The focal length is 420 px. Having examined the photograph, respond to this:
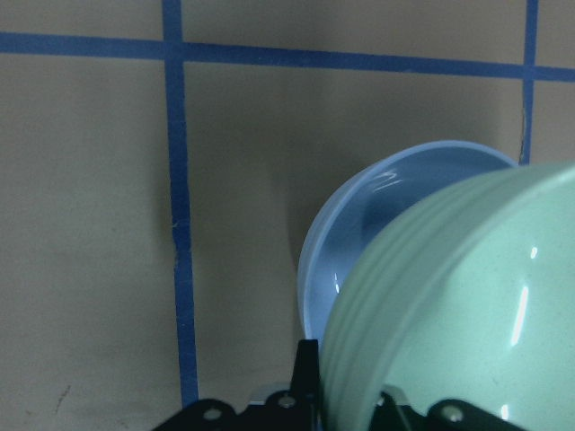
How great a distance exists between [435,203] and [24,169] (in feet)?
0.656

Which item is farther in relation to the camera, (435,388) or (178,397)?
(178,397)

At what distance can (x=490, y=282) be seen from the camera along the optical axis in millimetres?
166

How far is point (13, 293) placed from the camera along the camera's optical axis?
0.716 ft

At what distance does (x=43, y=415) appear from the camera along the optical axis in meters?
0.230

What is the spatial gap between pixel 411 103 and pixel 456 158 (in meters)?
0.069

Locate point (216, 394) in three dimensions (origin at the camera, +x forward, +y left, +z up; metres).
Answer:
(0.257, 0.045, -0.110)

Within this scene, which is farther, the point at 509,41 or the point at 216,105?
the point at 509,41

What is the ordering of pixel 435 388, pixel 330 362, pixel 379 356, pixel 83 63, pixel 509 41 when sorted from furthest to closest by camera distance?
pixel 509 41 > pixel 83 63 > pixel 435 388 > pixel 330 362 > pixel 379 356

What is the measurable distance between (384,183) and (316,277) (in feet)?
0.226

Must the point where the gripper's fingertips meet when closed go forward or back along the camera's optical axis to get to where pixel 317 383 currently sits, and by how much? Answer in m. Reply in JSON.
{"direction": "back", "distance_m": 0.035}

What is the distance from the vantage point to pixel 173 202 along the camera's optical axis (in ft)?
0.771

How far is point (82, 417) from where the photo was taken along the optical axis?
0.774 ft

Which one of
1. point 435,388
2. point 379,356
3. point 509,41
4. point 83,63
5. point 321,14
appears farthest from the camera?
point 509,41

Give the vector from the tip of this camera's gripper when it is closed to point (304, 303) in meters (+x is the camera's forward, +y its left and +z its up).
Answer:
(0.031, 0.006, 0.018)

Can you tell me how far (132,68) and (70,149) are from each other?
53mm

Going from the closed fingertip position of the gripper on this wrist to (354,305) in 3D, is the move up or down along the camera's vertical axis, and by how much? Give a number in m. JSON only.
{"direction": "up", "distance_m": 0.031}

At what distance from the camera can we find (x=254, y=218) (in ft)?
0.815

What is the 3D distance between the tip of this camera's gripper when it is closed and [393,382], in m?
0.030

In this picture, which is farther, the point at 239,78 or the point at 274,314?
the point at 274,314

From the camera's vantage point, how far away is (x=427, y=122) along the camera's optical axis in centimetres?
27.3

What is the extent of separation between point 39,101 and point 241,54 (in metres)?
0.108

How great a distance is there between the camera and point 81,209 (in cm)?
22.2

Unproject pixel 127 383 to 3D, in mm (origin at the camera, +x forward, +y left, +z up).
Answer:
(241, 94, -96)

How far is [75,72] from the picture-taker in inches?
8.39

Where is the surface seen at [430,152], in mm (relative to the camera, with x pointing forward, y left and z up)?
(203, -68, 32)

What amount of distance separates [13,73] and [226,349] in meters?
0.188
